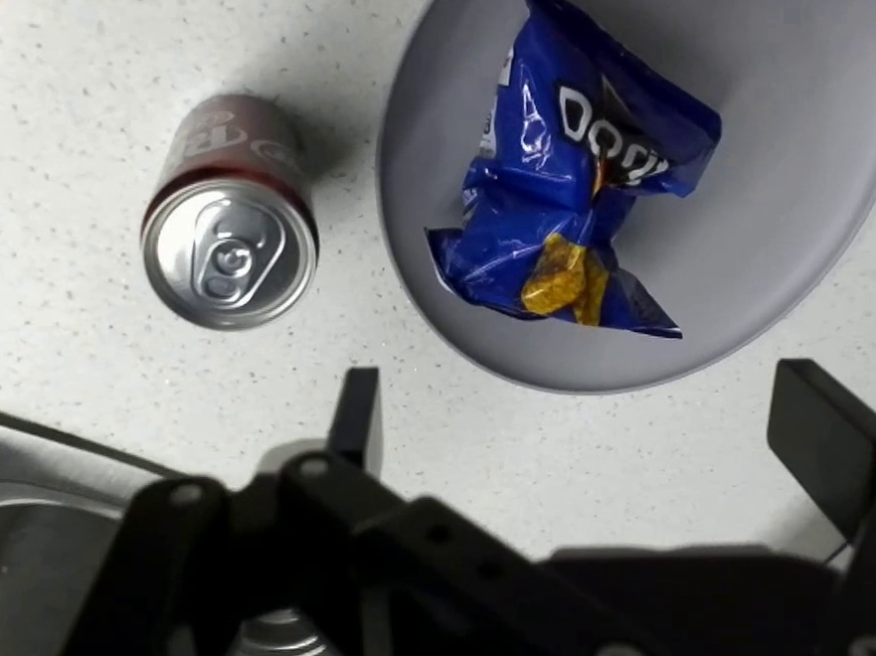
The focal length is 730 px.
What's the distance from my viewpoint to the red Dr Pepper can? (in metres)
Estimated at 0.227 m.

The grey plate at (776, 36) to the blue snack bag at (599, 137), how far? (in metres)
Looks like 0.135 m.

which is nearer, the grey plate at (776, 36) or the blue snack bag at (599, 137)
The blue snack bag is nearer the lens.

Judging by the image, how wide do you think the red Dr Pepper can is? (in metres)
Roughly 0.051 m.

